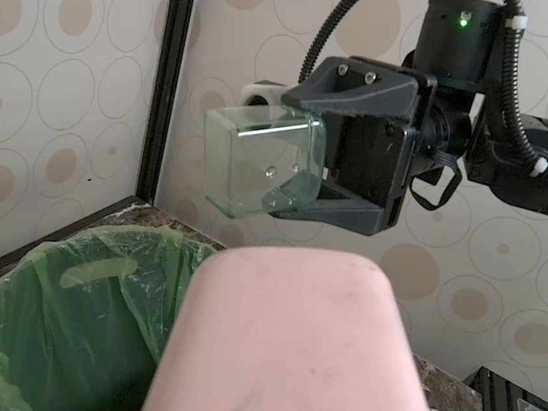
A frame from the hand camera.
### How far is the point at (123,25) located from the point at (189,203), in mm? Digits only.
354

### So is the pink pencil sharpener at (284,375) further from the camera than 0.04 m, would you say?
Yes

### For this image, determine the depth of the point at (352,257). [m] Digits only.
0.107

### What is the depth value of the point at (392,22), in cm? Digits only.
65.7

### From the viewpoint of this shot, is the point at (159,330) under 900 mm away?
Yes

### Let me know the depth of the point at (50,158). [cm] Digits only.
68.4

